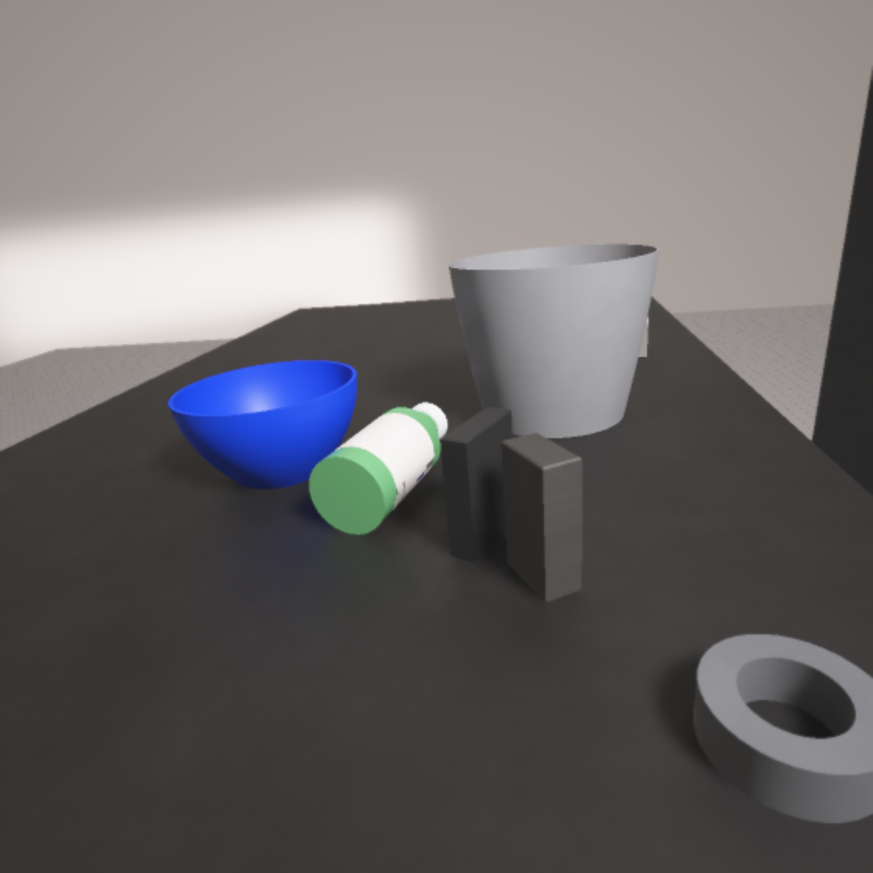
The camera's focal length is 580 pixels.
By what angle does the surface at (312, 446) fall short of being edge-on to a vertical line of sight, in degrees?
27
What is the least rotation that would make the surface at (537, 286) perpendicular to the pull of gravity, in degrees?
85
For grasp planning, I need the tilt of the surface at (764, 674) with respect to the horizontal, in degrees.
90
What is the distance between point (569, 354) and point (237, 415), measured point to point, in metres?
0.221
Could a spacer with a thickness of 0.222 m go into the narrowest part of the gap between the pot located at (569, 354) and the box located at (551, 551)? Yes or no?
No.
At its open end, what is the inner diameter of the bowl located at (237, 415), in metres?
0.121
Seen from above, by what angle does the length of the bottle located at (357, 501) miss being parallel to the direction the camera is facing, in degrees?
25
